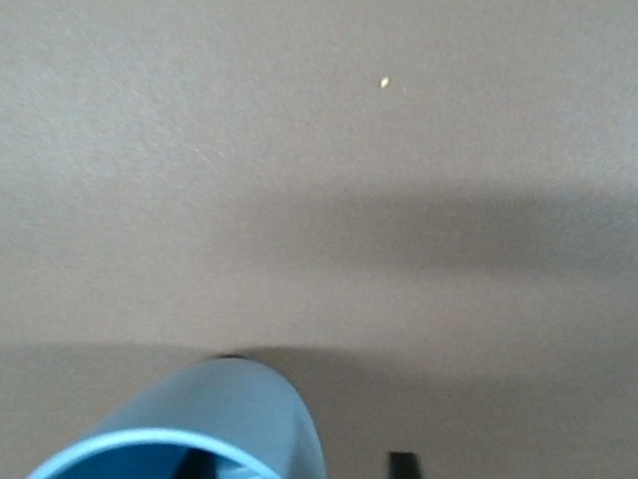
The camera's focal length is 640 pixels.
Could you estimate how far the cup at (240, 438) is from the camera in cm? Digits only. 14.5
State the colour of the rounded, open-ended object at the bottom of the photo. The rounded, open-ended object is blue.
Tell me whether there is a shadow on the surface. Yes, there are shadows on the surface.
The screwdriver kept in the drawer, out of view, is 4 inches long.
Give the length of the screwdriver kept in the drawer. The screwdriver kept in the drawer is 4 inches long.
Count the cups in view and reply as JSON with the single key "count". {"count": 1}
